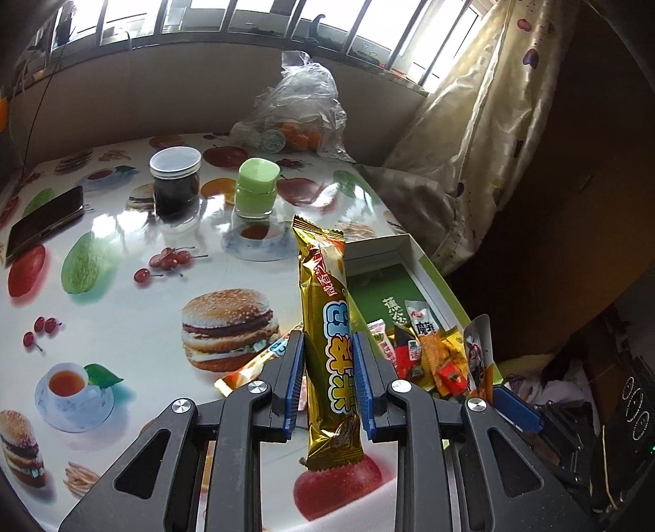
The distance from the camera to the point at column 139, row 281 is 20.8 centimeters.
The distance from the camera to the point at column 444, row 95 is 52.3 centimeters.
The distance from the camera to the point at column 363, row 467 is 17.7 centimeters.
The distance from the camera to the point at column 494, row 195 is 54.8 centimeters.
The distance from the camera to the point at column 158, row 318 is 19.7 centimeters.
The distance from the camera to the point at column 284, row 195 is 36.3 centimeters.
